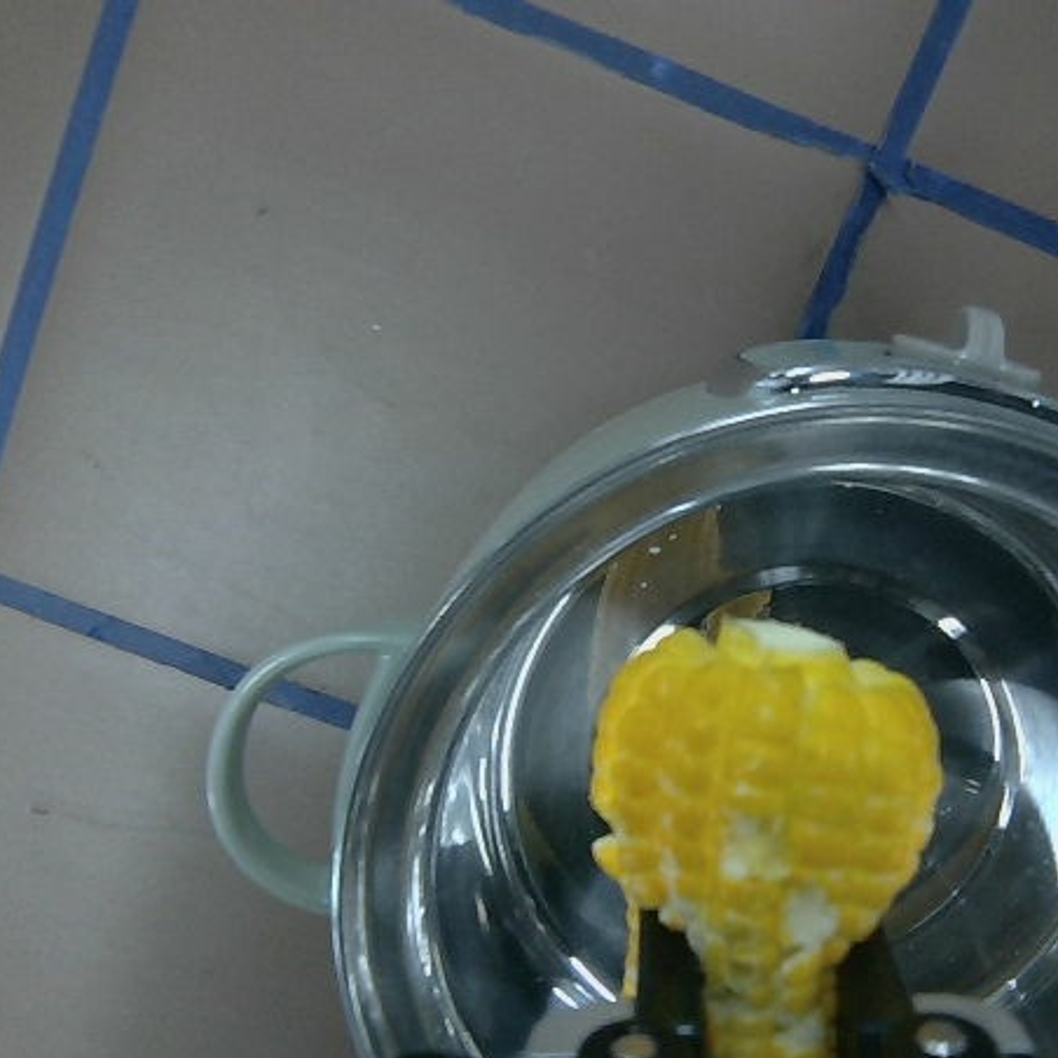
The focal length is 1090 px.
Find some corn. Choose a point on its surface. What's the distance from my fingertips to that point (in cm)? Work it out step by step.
Where the fingertips would meet: at (752, 955), depth ≈ 16.0 cm
Corn: at (768, 778), depth ≈ 13.2 cm
Forward = object depth − fingertip depth = 13.2 − 16.0 = -2.8 cm
Right of the fingertips ≈ 0.0 cm
Down from the fingertips ≈ -3.2 cm
Distance = √(forward² + right² + down²) = √((-2.8)² + 0.0² + (-3.2)²) = 4.3 cm
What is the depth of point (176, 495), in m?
0.373
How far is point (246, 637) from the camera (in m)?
0.382
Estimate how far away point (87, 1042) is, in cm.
40.9
